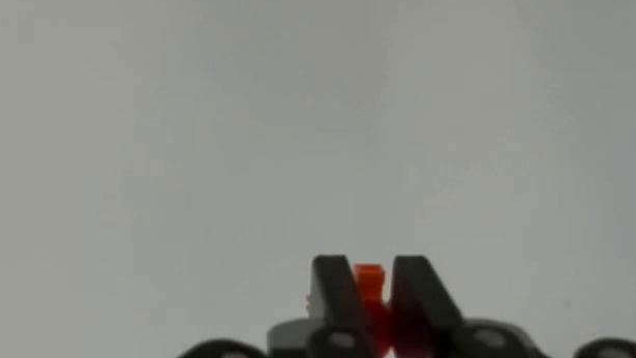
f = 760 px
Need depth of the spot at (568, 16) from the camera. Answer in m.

approx. 0.247 m

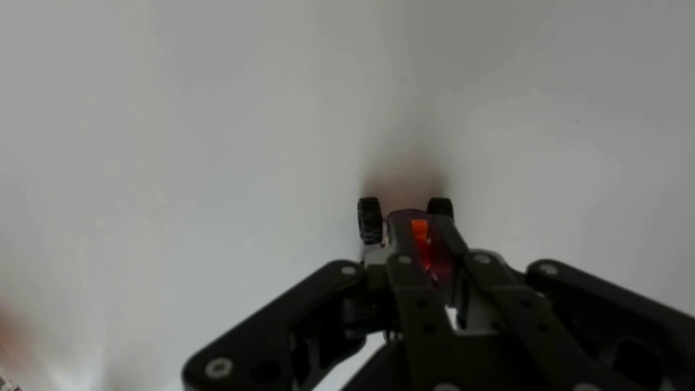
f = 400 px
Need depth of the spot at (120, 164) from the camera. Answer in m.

approx. 0.238 m

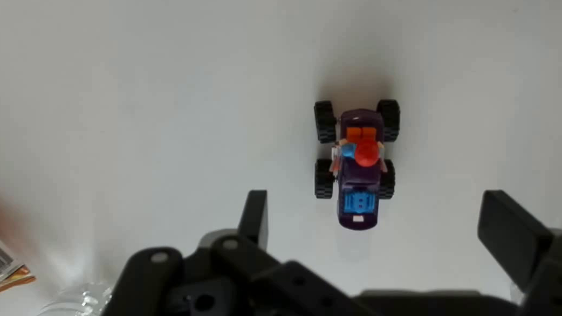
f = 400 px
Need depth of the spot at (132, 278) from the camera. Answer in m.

approx. 0.101 m

